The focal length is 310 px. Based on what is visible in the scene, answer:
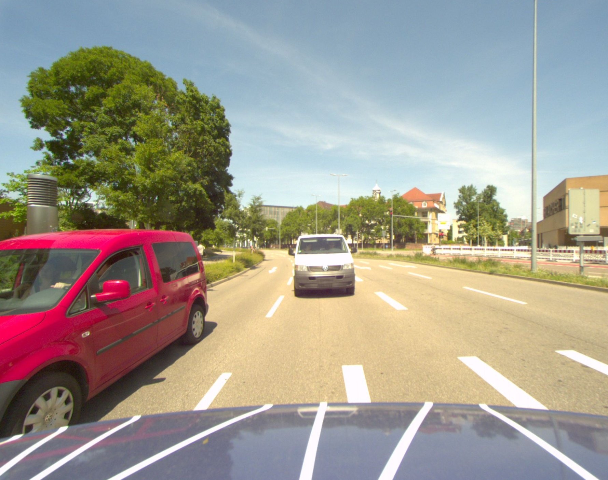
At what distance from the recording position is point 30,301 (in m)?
3.81

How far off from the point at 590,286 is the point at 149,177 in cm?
1357

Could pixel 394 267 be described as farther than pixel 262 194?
No

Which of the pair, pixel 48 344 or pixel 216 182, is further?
pixel 216 182

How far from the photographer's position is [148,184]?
8.95 metres

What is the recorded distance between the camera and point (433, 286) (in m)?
11.3

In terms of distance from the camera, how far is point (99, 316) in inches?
114

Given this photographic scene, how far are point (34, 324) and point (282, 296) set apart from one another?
800 cm

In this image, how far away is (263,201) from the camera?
107 feet

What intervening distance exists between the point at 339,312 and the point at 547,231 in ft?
138

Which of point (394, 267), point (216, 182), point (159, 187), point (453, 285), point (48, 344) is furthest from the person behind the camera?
point (216, 182)

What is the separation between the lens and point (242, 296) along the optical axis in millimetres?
10571

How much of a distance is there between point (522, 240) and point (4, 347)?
75437mm

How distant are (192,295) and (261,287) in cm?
789

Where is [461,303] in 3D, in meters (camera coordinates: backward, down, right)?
(-8.08, 1.71, 4.25)

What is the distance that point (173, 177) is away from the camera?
9288 millimetres

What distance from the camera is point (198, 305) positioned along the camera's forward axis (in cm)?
518

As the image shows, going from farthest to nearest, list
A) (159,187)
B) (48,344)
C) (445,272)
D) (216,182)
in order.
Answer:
1. (216,182)
2. (445,272)
3. (159,187)
4. (48,344)

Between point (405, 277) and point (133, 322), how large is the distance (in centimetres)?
1287

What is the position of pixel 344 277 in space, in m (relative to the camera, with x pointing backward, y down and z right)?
(-9.29, 1.15, 1.25)

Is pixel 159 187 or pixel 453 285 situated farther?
pixel 453 285

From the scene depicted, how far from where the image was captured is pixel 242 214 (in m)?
21.1

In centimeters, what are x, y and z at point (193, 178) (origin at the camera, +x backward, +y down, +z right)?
(-2840, -542, -964)
